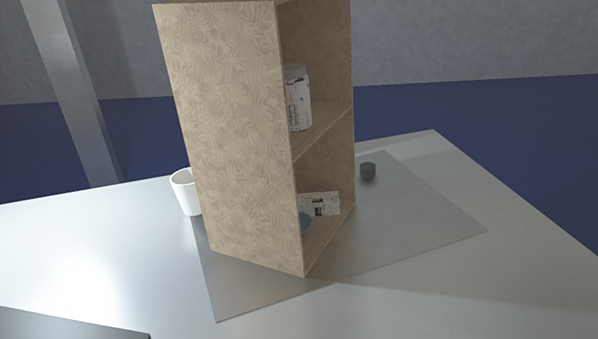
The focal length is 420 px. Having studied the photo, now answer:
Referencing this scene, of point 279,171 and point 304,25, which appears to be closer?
point 279,171

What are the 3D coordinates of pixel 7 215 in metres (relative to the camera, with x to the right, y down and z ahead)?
(-0.773, 0.121, 1.120)

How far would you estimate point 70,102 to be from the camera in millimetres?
2129

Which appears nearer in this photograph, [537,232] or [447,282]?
[447,282]

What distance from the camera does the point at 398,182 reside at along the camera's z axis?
1.085m

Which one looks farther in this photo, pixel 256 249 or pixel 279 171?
pixel 256 249

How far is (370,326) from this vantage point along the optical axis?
2.300 feet

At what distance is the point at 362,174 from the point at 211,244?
1.454 feet

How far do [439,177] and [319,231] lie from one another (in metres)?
0.376

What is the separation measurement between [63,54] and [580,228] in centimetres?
248.1

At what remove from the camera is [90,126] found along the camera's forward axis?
2.203 metres

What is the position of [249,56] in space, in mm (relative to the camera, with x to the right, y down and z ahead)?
(-73, -169, 632)

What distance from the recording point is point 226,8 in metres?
0.612

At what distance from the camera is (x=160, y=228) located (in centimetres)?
100.3

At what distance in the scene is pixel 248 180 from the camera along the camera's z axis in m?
0.757

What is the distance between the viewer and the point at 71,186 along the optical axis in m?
2.589

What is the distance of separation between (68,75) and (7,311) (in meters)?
1.580
